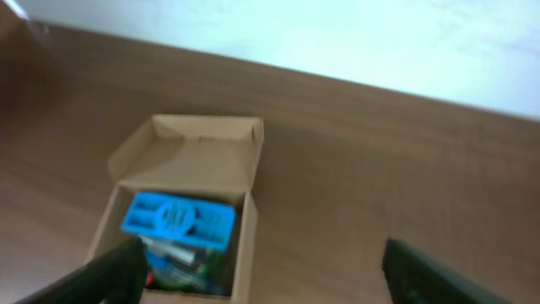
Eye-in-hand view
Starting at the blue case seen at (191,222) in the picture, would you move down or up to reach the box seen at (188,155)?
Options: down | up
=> up
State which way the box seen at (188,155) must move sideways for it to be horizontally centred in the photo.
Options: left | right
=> right
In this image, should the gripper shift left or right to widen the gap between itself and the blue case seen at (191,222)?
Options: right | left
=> right
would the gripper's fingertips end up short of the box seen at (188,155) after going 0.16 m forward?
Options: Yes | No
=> Yes
